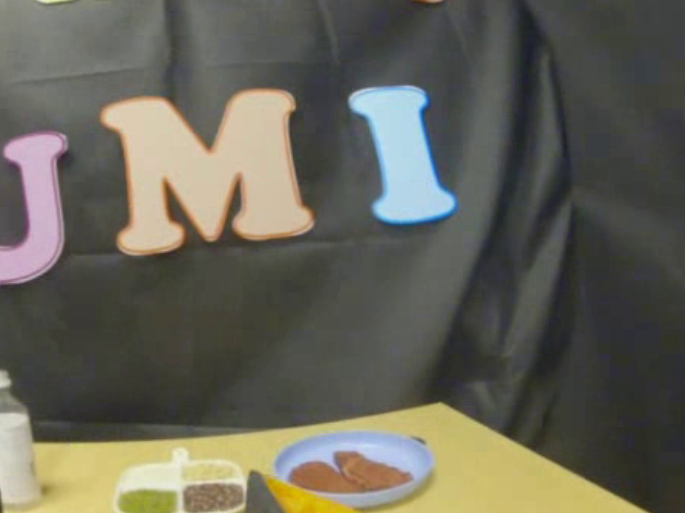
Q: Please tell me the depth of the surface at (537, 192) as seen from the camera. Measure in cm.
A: 99 centimetres
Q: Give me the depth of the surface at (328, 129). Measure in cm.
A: 93 centimetres
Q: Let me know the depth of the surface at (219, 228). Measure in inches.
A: 34 inches
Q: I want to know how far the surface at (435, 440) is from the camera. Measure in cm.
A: 71 centimetres
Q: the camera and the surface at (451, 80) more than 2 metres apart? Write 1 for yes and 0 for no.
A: 0
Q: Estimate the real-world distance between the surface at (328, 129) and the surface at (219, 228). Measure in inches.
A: 12 inches
